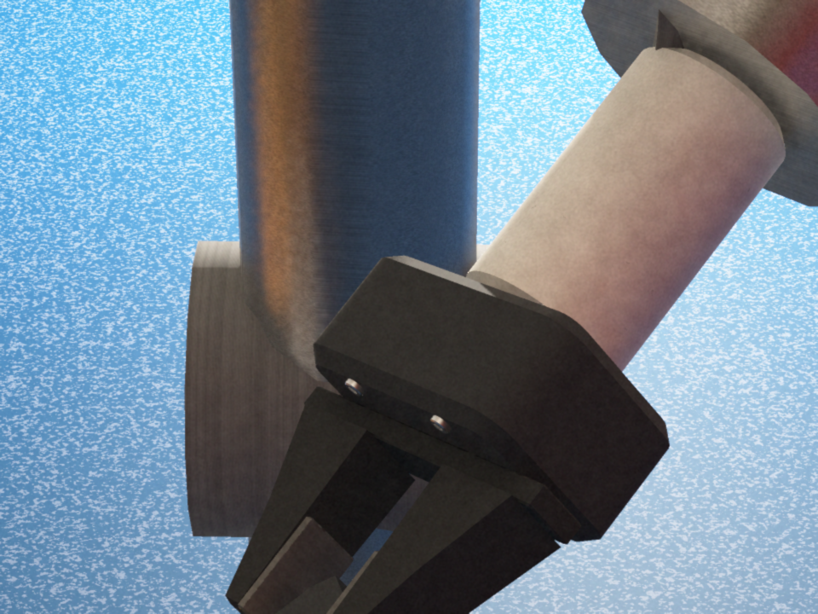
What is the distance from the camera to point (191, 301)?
1.052 meters

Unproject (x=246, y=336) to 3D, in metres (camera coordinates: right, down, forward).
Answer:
(-0.055, 0.010, 1.045)

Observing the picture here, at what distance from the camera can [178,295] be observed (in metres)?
1.607

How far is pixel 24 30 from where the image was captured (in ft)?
6.546

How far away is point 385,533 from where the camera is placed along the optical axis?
1.072m

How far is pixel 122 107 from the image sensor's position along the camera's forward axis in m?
1.865

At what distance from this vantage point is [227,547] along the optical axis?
1357mm

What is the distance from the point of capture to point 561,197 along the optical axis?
709 mm

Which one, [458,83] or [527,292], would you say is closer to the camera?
[527,292]

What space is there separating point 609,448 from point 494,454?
0.089 feet

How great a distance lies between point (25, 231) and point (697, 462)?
44.0 cm

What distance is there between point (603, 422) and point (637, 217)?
51mm

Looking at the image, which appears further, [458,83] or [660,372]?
[660,372]

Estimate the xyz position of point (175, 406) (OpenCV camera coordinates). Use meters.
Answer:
(-0.112, 0.048, 1.486)

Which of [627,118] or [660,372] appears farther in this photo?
[660,372]

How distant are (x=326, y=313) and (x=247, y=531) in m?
0.097

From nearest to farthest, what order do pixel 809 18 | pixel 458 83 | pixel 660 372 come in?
pixel 809 18
pixel 458 83
pixel 660 372

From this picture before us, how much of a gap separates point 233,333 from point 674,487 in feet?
1.357

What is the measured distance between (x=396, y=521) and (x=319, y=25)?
196mm

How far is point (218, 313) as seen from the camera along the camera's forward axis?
1.049 m

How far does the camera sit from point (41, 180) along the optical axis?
1.755 m

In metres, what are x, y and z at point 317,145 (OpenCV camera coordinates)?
(-0.029, -0.051, 0.983)

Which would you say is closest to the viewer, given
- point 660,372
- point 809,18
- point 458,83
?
point 809,18
